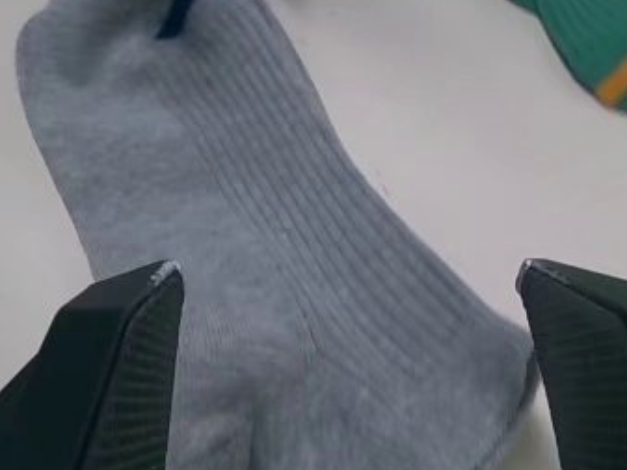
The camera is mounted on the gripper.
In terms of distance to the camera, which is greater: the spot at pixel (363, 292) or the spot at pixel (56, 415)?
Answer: The spot at pixel (363, 292).
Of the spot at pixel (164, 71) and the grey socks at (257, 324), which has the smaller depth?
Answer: The grey socks at (257, 324).
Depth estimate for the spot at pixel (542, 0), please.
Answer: Approximately 24.1 centimeters.
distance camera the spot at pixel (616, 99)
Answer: Approximately 21.9 centimeters.
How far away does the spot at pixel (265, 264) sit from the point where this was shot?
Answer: Approximately 17.7 centimeters.
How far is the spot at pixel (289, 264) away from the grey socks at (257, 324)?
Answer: Approximately 2.1 centimeters.
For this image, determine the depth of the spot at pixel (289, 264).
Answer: Approximately 17.7 centimeters.
